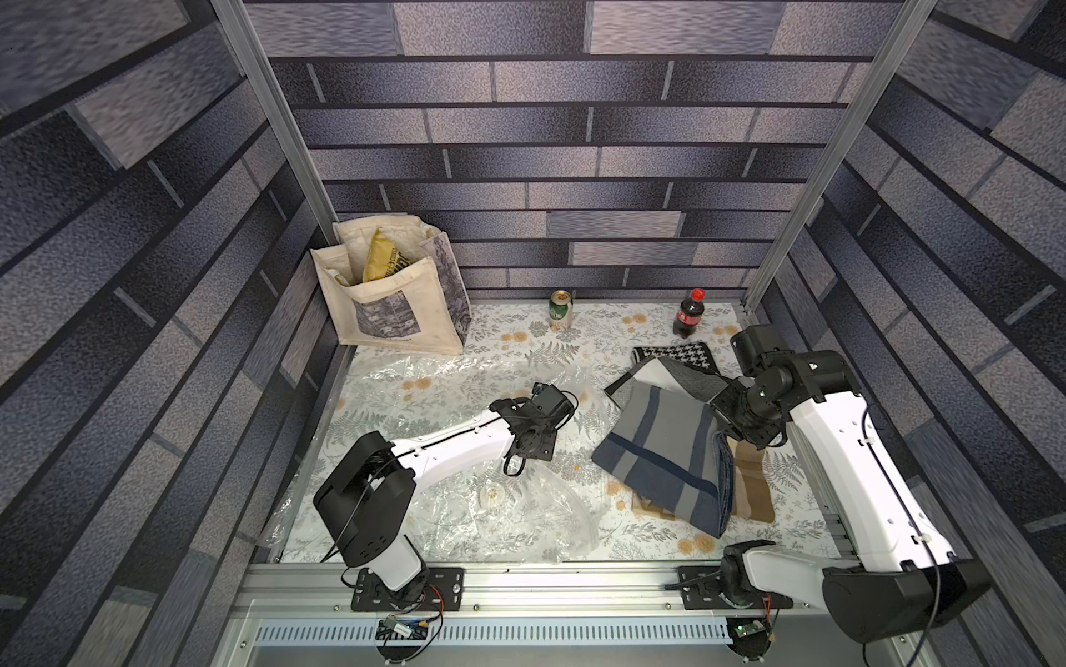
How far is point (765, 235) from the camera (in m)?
1.099
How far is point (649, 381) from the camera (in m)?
0.995
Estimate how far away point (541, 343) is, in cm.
113.8
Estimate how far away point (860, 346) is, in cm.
84.4
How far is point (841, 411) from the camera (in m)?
0.459
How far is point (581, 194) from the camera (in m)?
1.010
